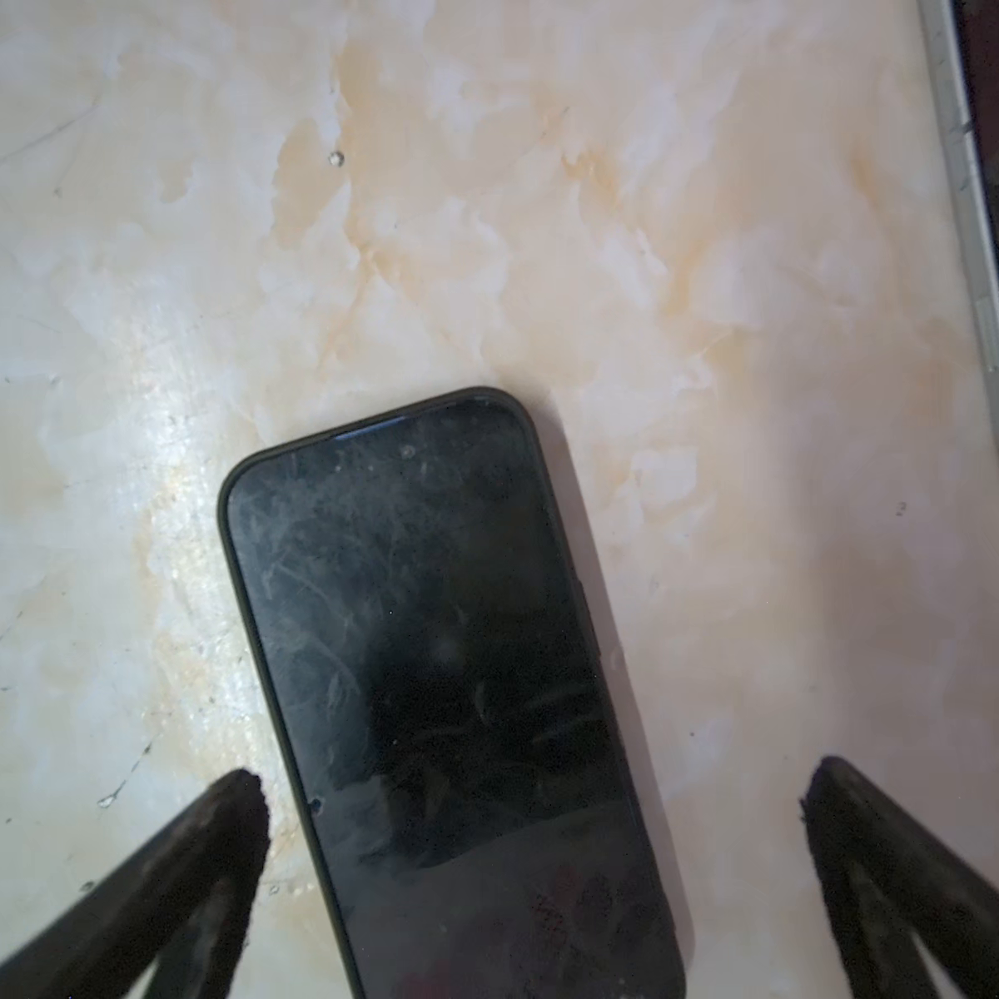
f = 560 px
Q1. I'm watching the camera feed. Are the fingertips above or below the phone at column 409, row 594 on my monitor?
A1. below

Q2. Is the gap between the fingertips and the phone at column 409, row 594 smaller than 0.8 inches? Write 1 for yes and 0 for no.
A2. 0

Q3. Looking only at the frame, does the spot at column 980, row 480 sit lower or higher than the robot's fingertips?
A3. higher

